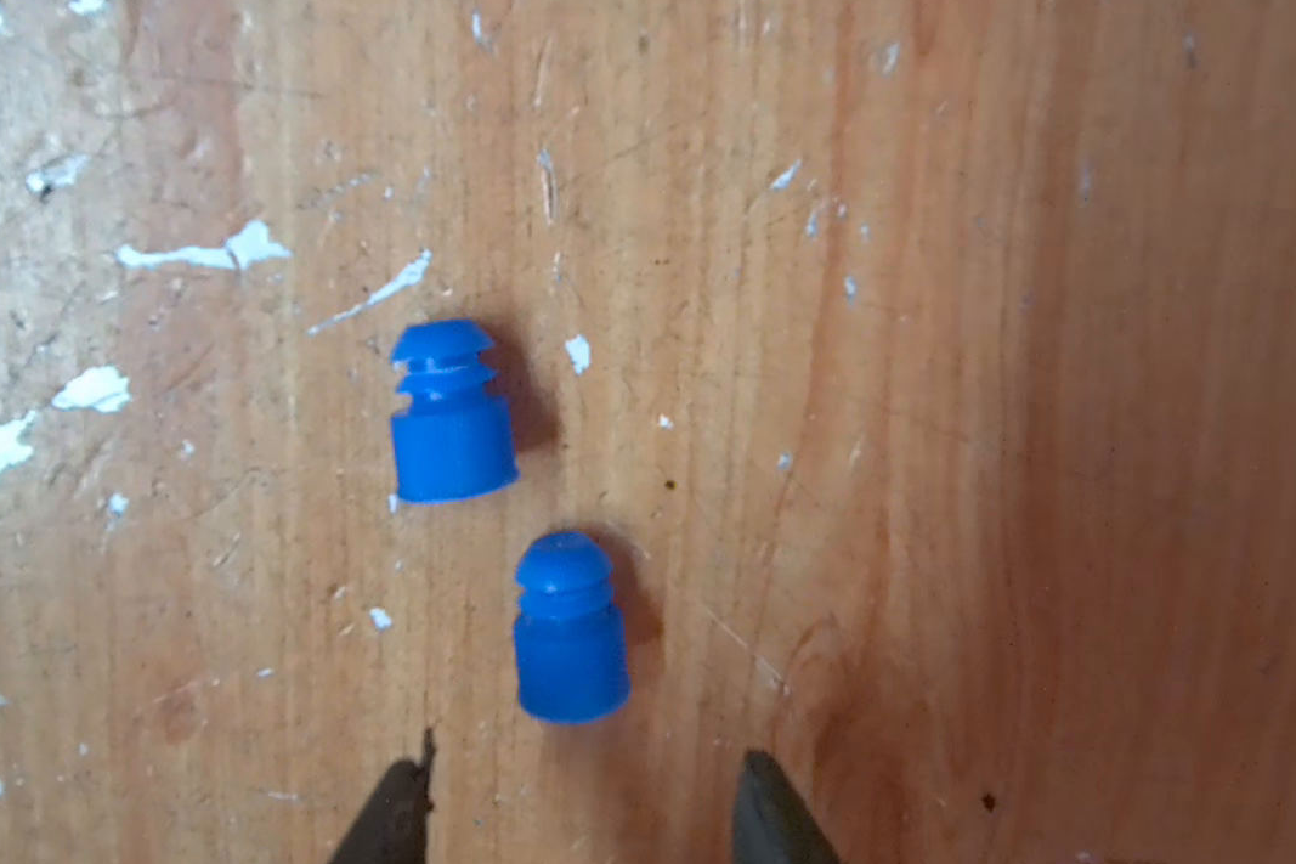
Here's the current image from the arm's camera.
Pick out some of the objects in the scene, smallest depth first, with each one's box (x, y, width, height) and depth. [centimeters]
- blue plastic plug: [391, 320, 128, 183], 10.5 cm
- blue plastic plug: [513, 531, 117, 193], 11.3 cm

